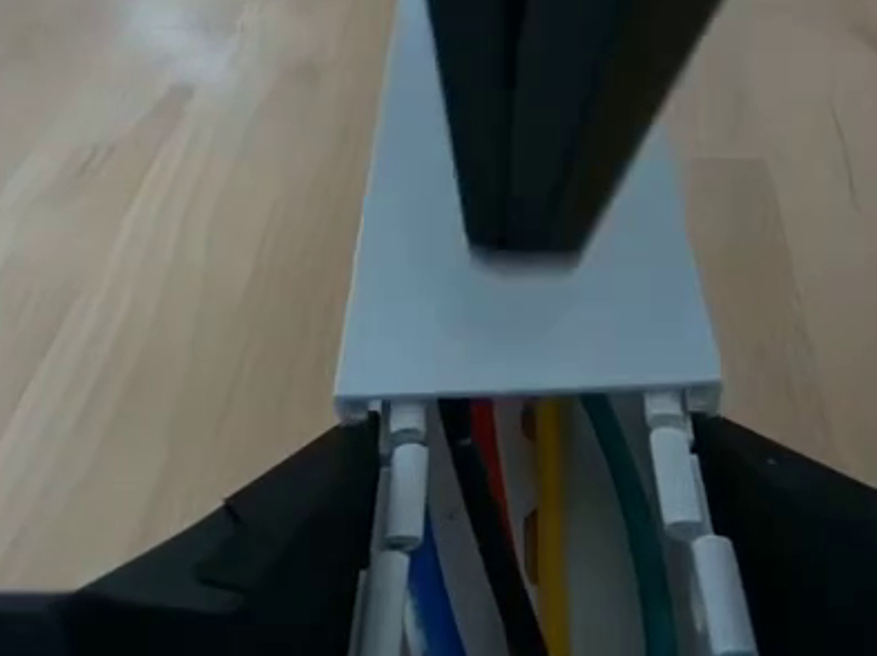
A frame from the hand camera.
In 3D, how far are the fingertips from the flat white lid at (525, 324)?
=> 21 mm away.
